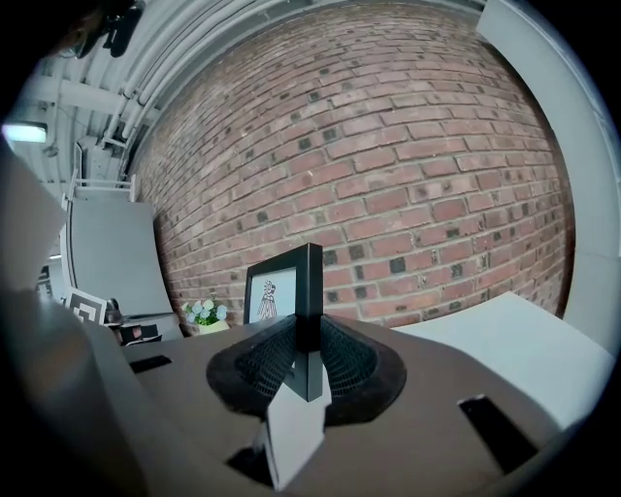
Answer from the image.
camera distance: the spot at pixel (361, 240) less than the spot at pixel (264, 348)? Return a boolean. False
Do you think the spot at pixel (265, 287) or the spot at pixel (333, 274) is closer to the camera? spot at pixel (265, 287)
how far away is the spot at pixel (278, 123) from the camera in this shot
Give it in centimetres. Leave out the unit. 39.8
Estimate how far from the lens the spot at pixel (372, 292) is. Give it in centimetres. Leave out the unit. 37.8
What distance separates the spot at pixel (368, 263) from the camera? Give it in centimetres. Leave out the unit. 37.5
